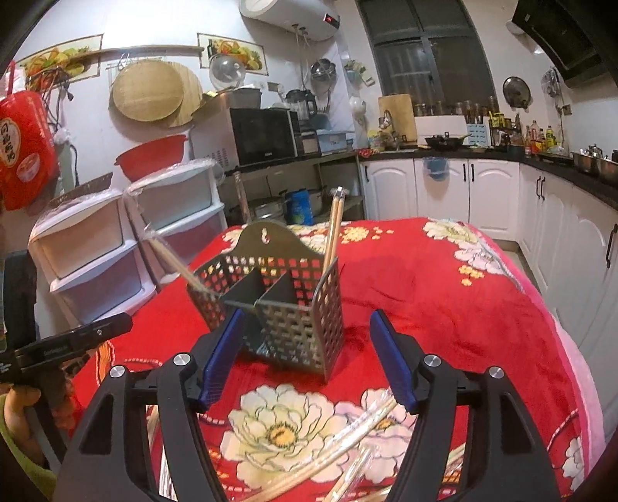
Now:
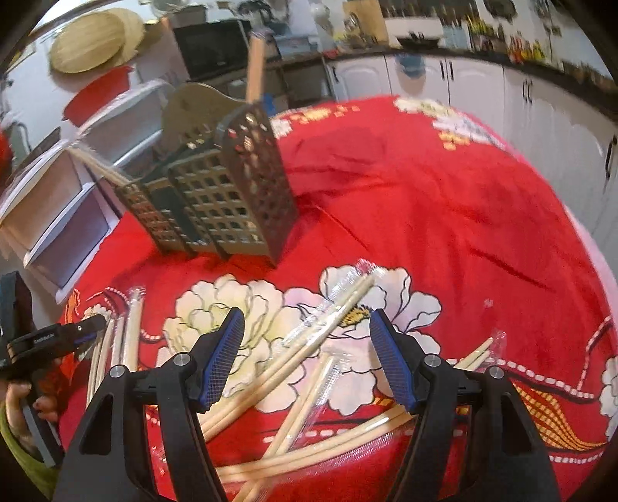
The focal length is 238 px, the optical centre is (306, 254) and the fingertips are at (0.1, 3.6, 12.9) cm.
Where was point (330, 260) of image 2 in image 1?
[369, 383]
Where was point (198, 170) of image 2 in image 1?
[286, 313]
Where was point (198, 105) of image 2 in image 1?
[278, 242]
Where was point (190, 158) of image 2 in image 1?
[282, 304]
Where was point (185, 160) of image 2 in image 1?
[278, 304]
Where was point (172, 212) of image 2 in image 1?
[247, 328]
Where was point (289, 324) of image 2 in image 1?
[338, 427]
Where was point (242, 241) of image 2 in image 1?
[304, 362]
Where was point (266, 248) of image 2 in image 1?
[323, 371]
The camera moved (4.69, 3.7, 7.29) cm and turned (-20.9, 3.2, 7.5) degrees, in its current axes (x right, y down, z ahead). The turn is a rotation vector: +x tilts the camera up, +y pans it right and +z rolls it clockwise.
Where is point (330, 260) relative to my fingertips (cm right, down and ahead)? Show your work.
In image 1: (369, 383)
Lens distortion: too large to triangulate
Depth ≈ 18.4 cm
Right of the camera = (x - centre x) * depth / focal length = (330 - 306) * 18.4 / 238 = 1.9 cm
Down from the camera = (y - centre y) * depth / focal length = (260 - 254) * 18.4 / 238 = 0.5 cm
Offset = (right, down, depth) - fingertips = (1.9, 0.5, 18.4) - (0.1, 3.6, 12.9) = (1.8, -3.1, 5.5) cm
Between the fingers? no
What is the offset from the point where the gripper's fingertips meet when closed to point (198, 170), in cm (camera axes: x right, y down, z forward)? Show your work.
In image 1: (286, 313)
Lens distortion: too large to triangulate
Depth ≈ 14.6 cm
Right of the camera ≈ -7.5 cm
Down from the camera ≈ -5.9 cm
Offset = (right, down, depth) - fingertips = (-7.5, -5.9, 14.6) - (0.1, 3.6, 12.9) = (-7.6, -9.5, 1.7) cm
Between the fingers? no
